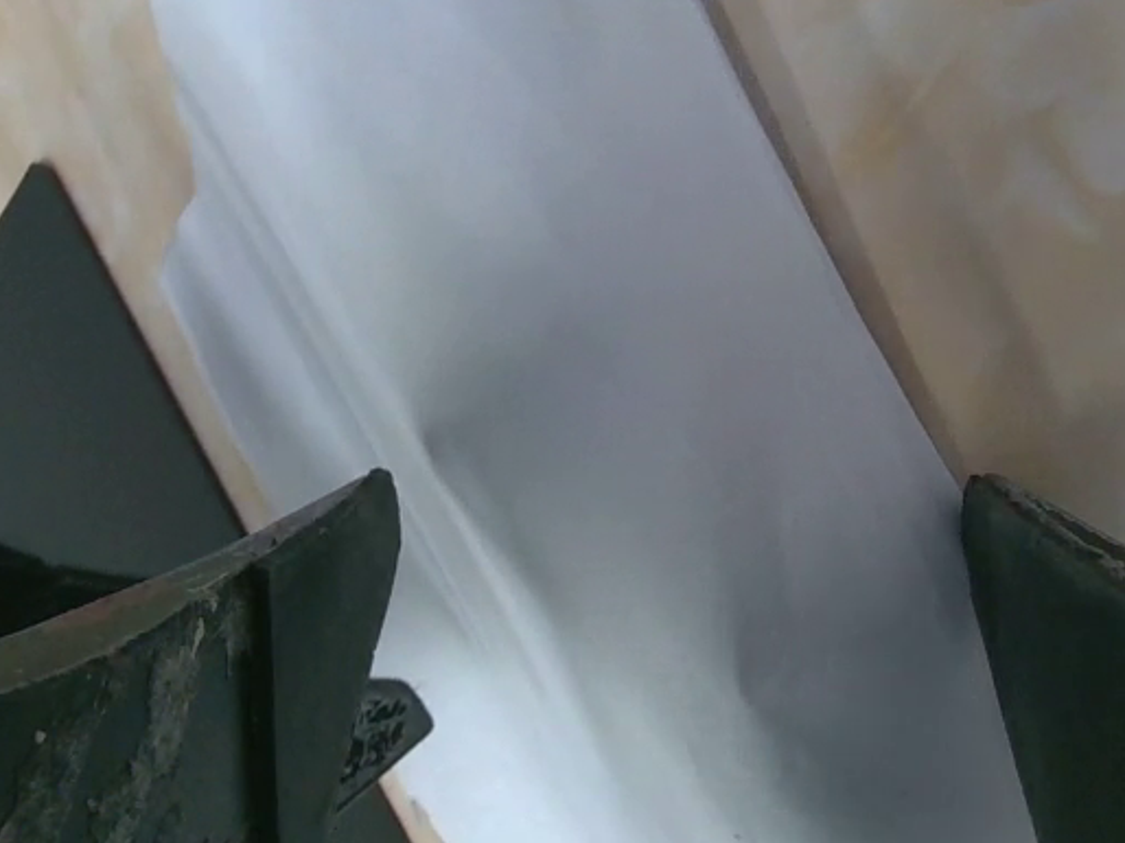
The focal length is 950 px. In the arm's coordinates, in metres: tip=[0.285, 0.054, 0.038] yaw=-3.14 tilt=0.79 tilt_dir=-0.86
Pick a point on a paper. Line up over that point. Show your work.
Paper: at (508, 292)
Going straight down, the gripper lands at: (747, 450)
Gap right in the picture ≈ -0.052 m
Gap up in the picture ≈ 0.022 m
Picture right, in the arm's axes = (cos(yaw), sin(yaw)) = (cos(-3.14), sin(-3.14)) = (-1.000, -0.002)
Picture up, in the arm's axes = (-sin(yaw), cos(yaw)) = (0.002, -1.000)
Move = gap right × picture right + gap up × picture up = -0.052 × (-1.000, -0.002) + 0.022 × (0.002, -1.000) = (0.052, -0.022) m
Goal = tip + move = (0.285, 0.054) + (0.052, -0.022) = (0.337, 0.032) m
Distance to move = √(0.052² + (-0.022)²) = 0.056 m
Lined up before moving (within 0.02 m)? 0.056 ≥ 0.02, so no
